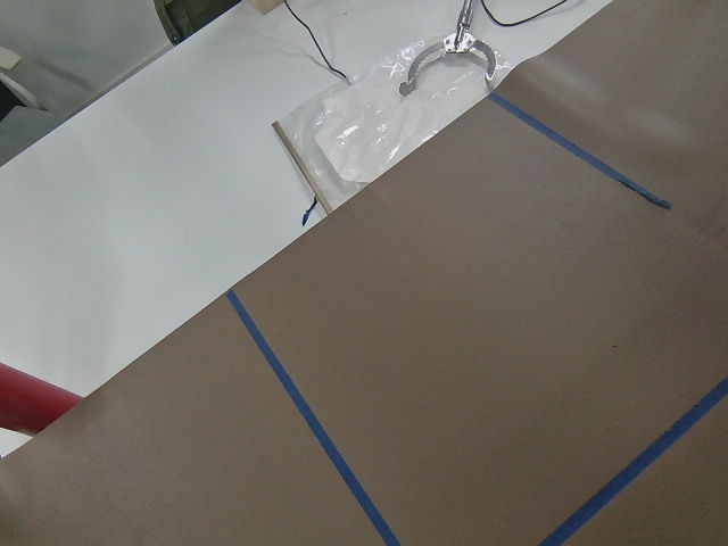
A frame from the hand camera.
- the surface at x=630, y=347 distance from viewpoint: 470 millimetres
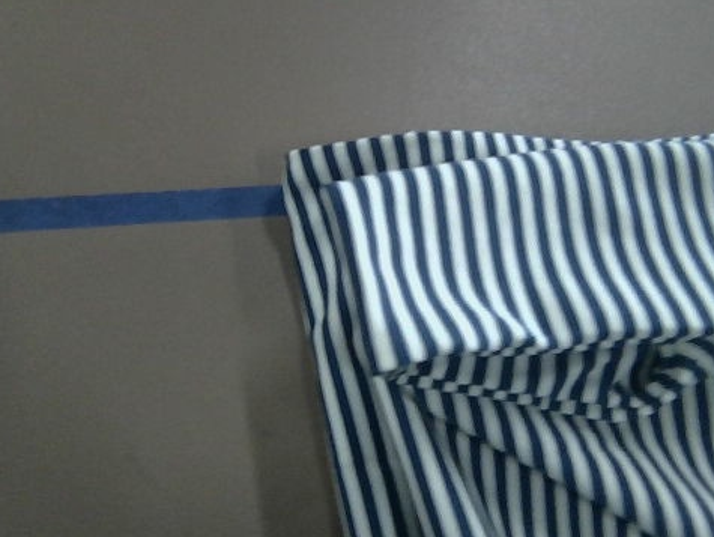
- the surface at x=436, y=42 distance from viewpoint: 228 millimetres
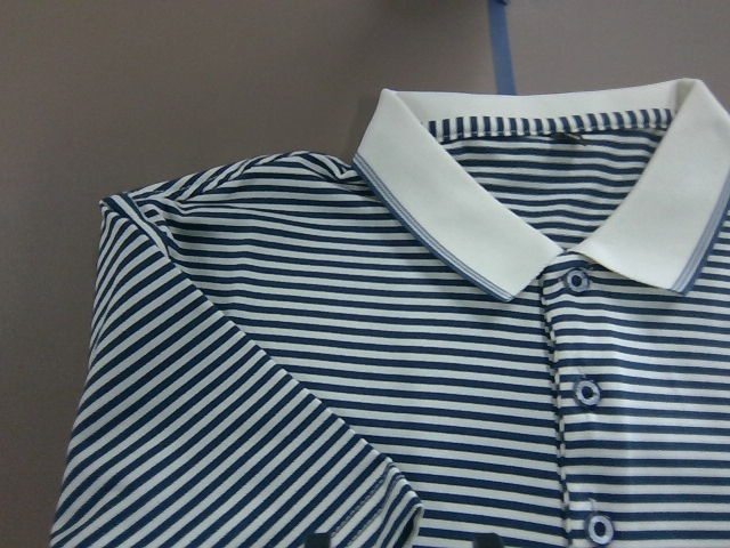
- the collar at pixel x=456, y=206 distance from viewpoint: 242 millimetres
